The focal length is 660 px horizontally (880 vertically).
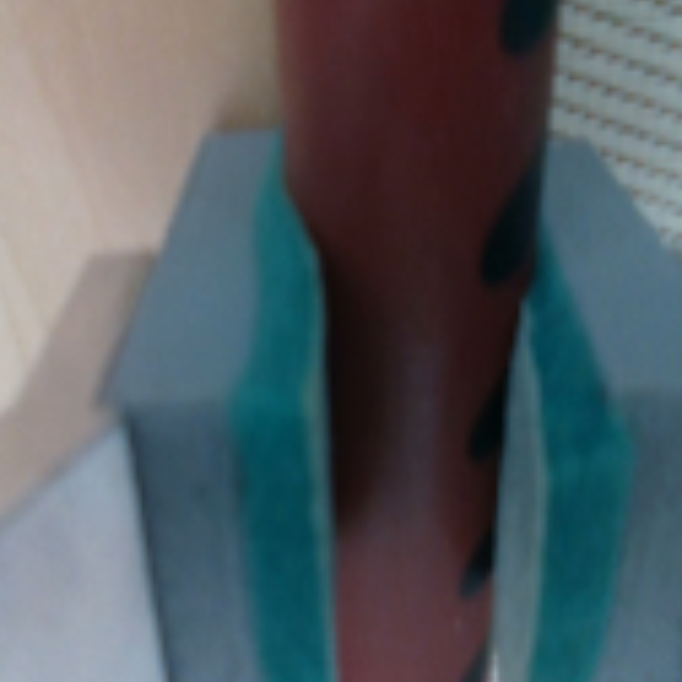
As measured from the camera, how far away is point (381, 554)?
2.69 inches

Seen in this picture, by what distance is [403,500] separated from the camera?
0.066 metres

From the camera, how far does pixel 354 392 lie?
6.4 cm

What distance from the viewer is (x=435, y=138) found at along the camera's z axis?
0.054 metres

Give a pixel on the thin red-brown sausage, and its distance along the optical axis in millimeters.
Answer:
(414,294), 59 millimeters

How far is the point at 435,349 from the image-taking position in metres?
0.060

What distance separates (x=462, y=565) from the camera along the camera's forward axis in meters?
0.071

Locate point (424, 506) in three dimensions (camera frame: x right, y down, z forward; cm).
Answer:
(0.8, 1.2, 6.6)

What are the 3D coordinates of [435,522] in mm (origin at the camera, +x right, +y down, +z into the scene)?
(10, 14, 67)

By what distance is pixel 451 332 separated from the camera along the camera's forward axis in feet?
0.198

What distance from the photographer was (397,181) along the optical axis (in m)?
0.056

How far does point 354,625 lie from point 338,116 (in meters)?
0.041

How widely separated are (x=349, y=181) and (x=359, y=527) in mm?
27

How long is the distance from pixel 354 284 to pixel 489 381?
0.050ft
